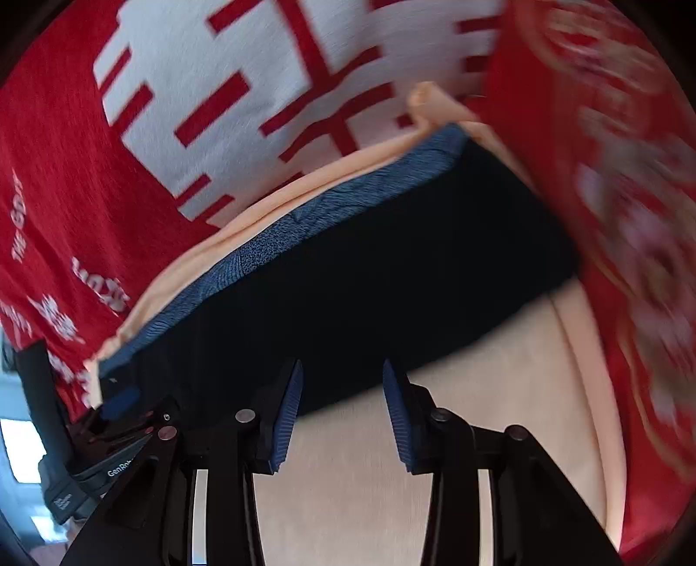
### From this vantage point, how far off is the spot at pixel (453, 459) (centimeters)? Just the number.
5.6

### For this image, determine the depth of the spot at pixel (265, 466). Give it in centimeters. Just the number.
6.2

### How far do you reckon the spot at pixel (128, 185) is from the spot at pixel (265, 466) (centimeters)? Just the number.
27.1

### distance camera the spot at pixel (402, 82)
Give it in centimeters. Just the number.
15.0

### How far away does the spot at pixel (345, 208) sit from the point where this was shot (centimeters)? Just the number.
18.8

